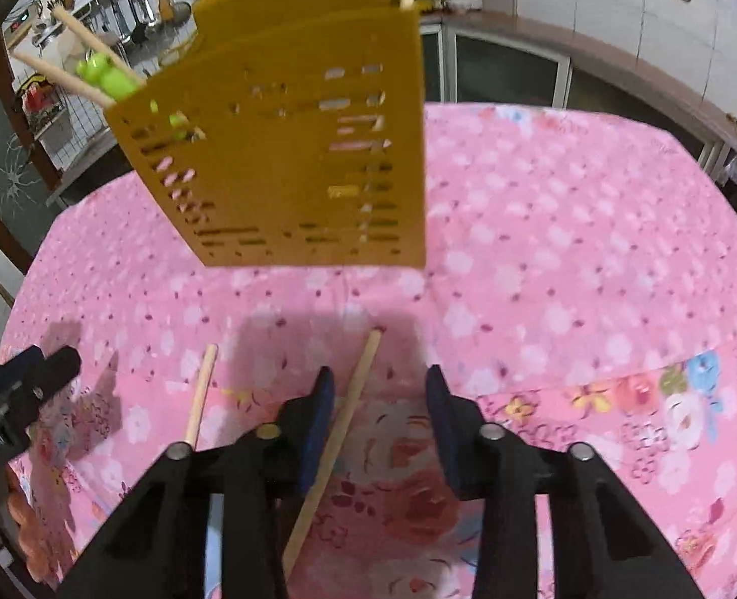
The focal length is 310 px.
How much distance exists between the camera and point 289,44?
0.246 ft

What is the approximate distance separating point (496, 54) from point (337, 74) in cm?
111.5

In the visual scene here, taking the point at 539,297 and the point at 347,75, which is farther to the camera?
the point at 539,297

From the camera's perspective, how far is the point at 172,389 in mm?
146

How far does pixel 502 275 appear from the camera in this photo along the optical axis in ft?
0.51

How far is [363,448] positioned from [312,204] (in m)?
0.11

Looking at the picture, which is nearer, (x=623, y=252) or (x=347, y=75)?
(x=347, y=75)

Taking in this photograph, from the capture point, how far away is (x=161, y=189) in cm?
13.5

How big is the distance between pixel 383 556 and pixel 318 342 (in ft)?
0.35

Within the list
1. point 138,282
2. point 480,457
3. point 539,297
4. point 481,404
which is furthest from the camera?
point 138,282

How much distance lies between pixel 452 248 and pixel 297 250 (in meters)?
0.09

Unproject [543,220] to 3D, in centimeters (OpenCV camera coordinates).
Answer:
(11.3, -5.1, 17.3)

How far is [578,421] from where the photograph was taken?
0.360ft

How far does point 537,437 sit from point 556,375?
31 millimetres

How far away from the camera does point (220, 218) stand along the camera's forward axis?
0.15 metres

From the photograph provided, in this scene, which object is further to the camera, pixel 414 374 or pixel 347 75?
pixel 414 374

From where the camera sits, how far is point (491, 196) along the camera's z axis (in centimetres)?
19.0

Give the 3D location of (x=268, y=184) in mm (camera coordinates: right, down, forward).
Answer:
(-46, -53, 131)

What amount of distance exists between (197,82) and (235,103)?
2.0cm

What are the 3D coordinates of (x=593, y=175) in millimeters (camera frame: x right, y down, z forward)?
(189, -104, 194)

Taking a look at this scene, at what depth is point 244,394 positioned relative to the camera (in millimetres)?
141

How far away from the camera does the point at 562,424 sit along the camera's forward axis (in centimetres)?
11.1

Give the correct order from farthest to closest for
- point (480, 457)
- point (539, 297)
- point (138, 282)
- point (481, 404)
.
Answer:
point (138, 282) → point (539, 297) → point (481, 404) → point (480, 457)
